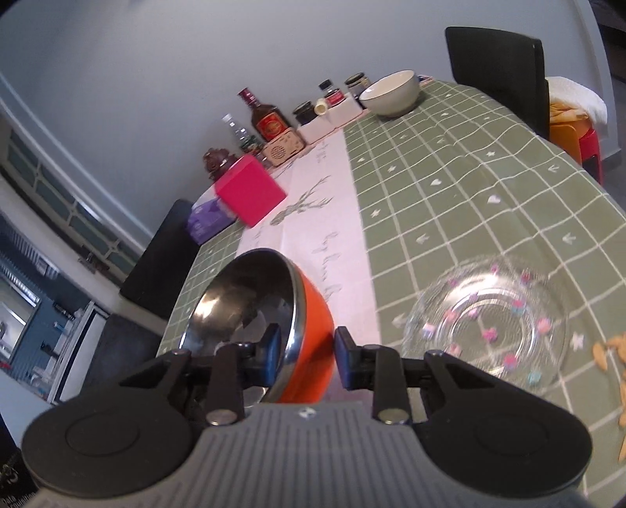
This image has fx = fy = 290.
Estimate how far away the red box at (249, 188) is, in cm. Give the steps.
Physical size ≈ 11.2 cm
Edges: (229, 208), (267, 173)
Apparent size = √((267 - 229)² + (208 - 173)²) = 52 px
Depth = focal length × physical size / apparent size = 290 × 11.2 / 52 = 62.5 cm
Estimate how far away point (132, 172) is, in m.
0.977
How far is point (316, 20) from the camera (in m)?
0.614
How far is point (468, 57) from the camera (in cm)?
43.3
